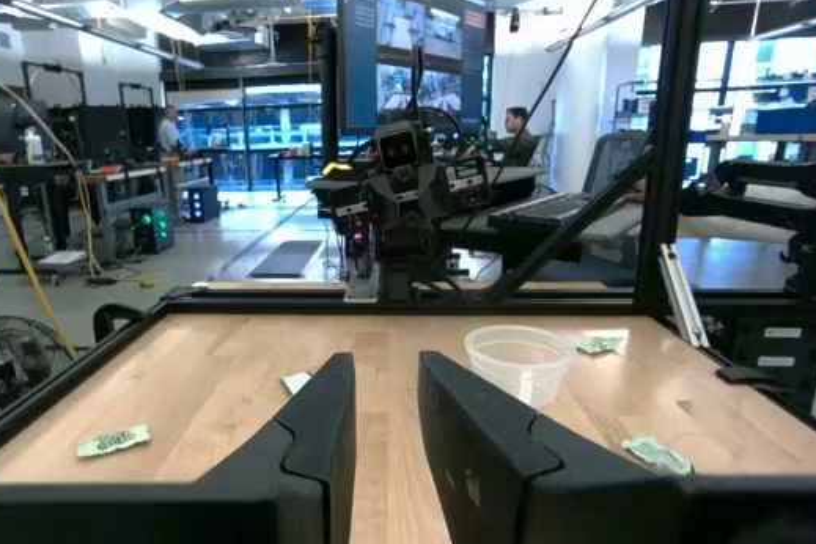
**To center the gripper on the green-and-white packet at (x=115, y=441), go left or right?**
My answer: left.

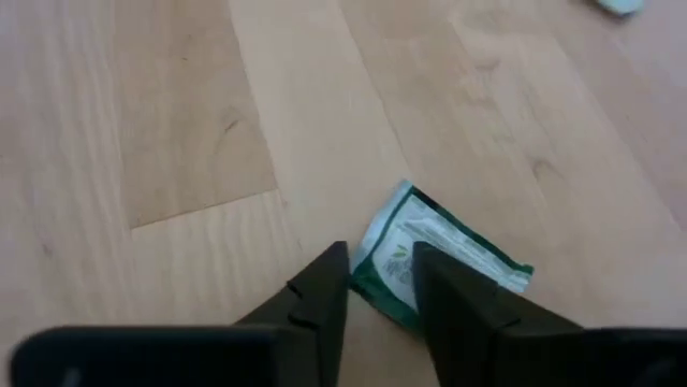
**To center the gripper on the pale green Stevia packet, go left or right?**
My answer: right.

